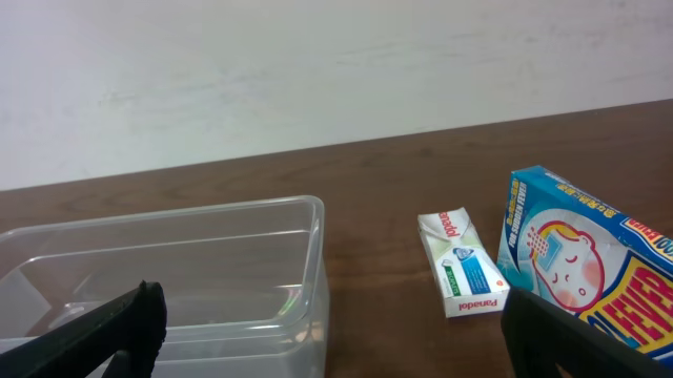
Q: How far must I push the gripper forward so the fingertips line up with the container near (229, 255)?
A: Around 7.5 inches forward.
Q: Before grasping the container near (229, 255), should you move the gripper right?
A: no
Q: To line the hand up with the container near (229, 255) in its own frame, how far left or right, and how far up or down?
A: Shift 3.9 inches left and 4.7 inches down.
